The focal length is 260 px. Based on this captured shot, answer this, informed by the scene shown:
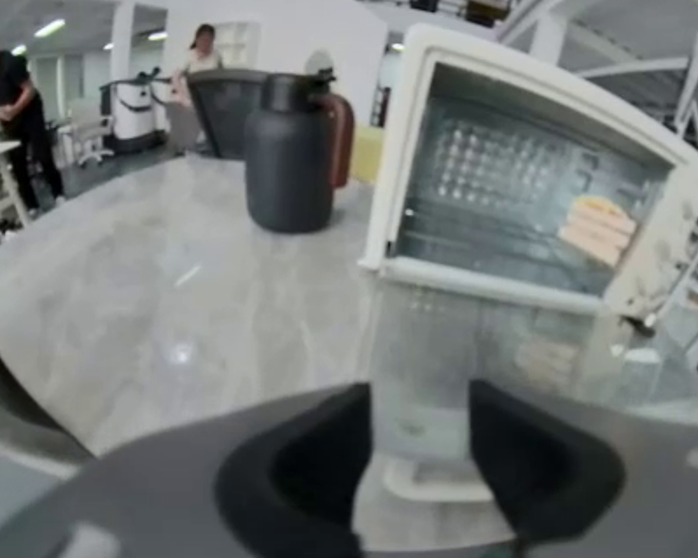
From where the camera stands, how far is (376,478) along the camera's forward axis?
0.15 meters

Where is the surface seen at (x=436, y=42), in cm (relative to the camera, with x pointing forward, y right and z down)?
(15.9, 6.1, -19.5)

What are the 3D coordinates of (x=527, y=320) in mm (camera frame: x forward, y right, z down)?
(272, 214, 56)

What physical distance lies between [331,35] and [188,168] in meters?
3.57

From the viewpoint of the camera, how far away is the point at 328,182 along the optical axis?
35.9 centimetres

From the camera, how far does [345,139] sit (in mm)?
277

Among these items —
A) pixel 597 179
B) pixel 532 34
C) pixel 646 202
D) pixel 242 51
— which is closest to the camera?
pixel 646 202

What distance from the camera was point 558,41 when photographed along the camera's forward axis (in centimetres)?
142.5

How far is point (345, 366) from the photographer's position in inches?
8.68

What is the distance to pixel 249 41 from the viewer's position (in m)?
2.85

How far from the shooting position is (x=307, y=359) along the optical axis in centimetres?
22.4

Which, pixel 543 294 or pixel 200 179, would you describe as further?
pixel 200 179

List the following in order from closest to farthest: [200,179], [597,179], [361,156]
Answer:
[597,179], [200,179], [361,156]

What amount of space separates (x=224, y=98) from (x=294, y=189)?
0.70 metres

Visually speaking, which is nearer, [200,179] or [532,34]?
[200,179]

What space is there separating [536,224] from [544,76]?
1.185 ft

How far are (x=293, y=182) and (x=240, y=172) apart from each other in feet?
1.21

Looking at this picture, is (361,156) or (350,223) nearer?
(350,223)

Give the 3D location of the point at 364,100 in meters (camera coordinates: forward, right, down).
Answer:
(3.117, 0.112, -2.396)

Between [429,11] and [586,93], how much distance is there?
563.9cm

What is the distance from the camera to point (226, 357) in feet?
0.72

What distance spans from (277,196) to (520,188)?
42.9 centimetres

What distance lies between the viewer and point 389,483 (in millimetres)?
146
